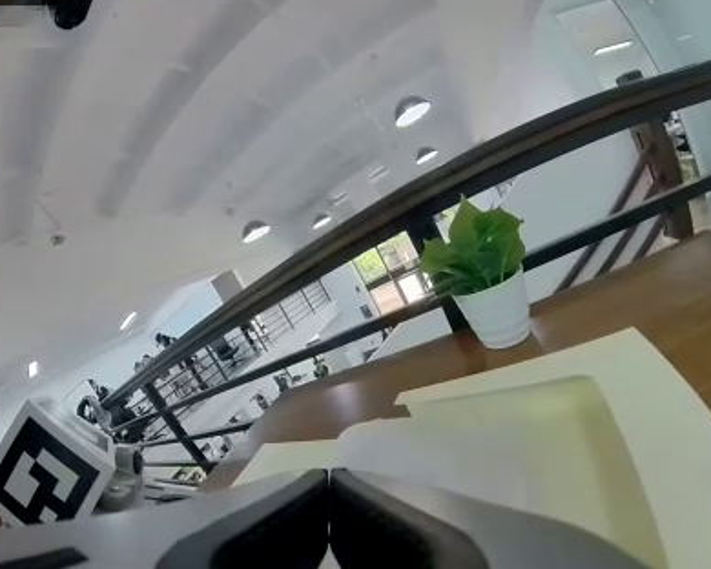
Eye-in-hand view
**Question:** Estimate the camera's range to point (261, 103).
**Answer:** That's 3.47 m.

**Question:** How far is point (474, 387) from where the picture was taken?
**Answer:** Roughly 0.24 m.

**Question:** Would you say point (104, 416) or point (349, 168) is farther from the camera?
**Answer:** Point (349, 168) is the farther one.

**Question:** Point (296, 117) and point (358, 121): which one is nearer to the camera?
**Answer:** Point (296, 117) is closest.

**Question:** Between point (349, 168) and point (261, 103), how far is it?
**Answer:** Close to 2.59 m.

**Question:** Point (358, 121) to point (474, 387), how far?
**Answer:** Estimated: 5.41 m.

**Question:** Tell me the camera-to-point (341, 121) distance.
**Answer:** I'd say 4.59 m.

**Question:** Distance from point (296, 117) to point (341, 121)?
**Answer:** 0.88 m or so.

